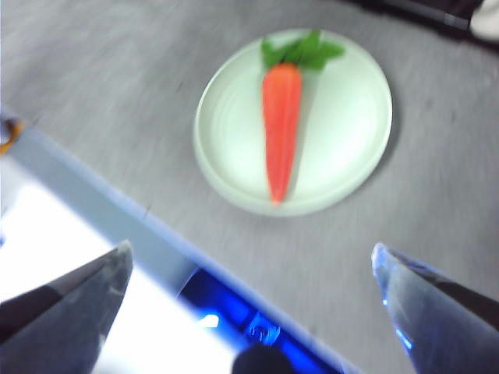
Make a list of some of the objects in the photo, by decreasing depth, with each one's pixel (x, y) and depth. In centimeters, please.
- orange carrot: [281, 86], 36.7 cm
- white plate: [345, 122], 36.5 cm

